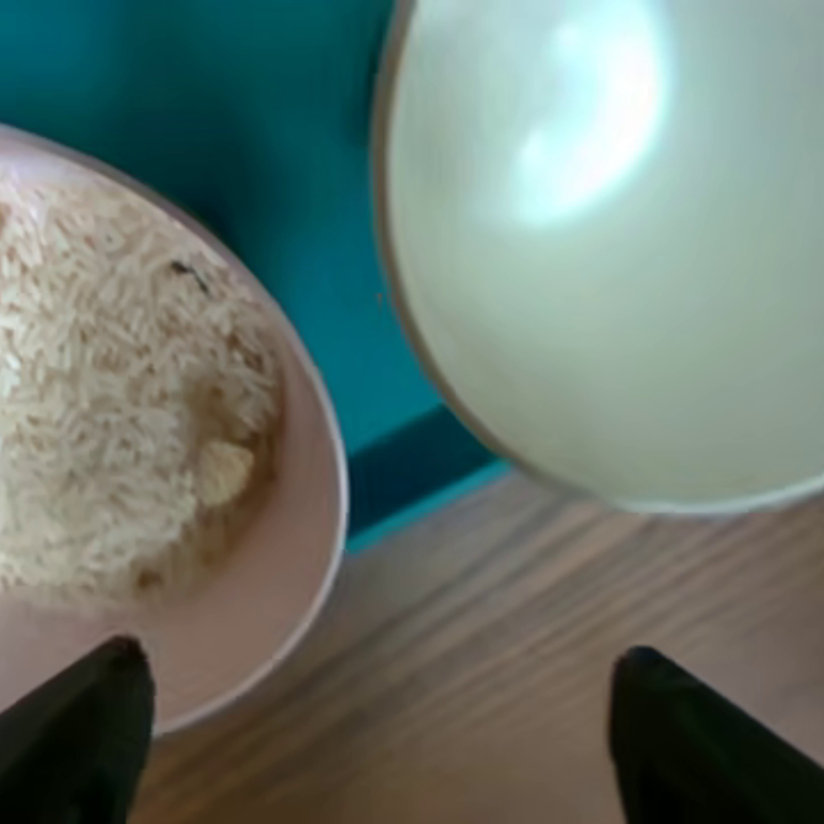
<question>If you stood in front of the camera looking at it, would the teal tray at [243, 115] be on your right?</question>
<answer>Yes.</answer>
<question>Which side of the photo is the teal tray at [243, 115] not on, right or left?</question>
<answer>Right.</answer>
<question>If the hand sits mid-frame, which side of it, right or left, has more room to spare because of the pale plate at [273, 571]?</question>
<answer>Right.</answer>
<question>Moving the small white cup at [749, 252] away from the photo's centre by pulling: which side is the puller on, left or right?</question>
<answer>Right.</answer>
